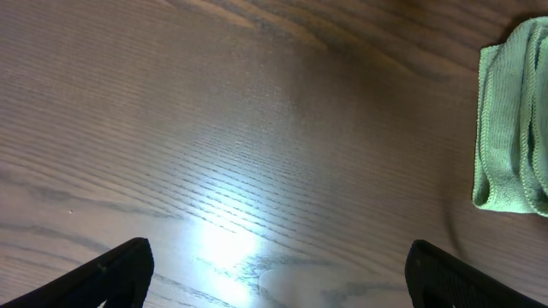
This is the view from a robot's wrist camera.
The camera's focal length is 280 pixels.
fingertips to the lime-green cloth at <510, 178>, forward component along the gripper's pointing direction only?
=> The gripper's remaining advance to be level with the lime-green cloth at <510, 178> is 13.0 centimeters.
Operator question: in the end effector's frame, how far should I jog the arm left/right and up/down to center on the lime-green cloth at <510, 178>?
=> Aligning the claw with the lime-green cloth at <510, 178> in the gripper's own frame takes 19.9 centimeters right and 4.8 centimeters down.
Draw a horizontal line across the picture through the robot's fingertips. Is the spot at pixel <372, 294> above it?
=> No.
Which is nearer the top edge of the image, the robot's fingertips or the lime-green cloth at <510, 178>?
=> The lime-green cloth at <510, 178> is nearer the top of the image than the robot's fingertips.
